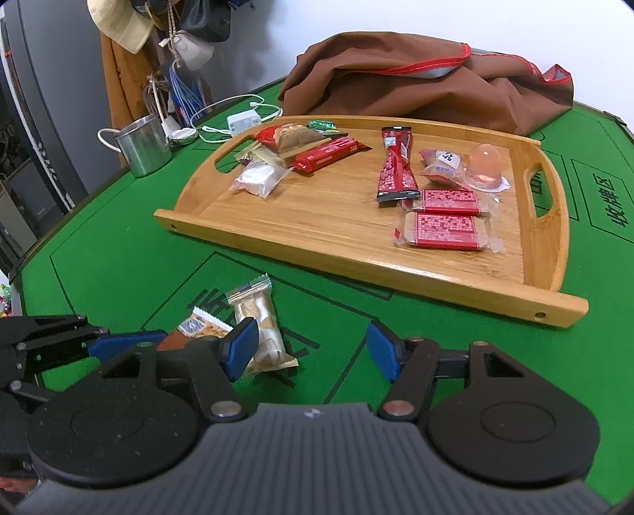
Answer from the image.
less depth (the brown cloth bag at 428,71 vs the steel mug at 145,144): brown cloth bag
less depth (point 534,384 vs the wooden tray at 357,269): point 534,384
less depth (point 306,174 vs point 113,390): point 113,390
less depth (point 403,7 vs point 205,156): point 205,156
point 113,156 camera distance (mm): 1019
